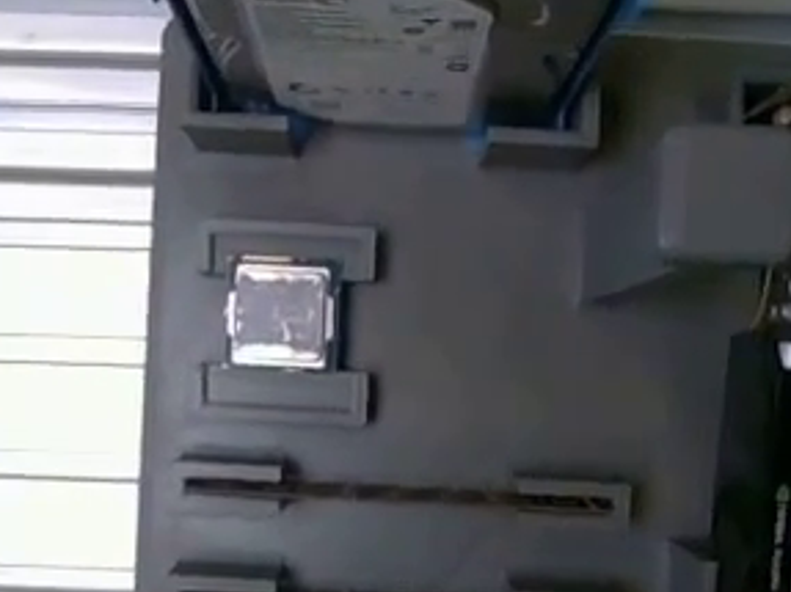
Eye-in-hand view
1. Any idea how wide the small silver CPU chip near x=282, y=298 is?
3.4 cm
2. depth of the small silver CPU chip near x=282, y=298
35.1 cm
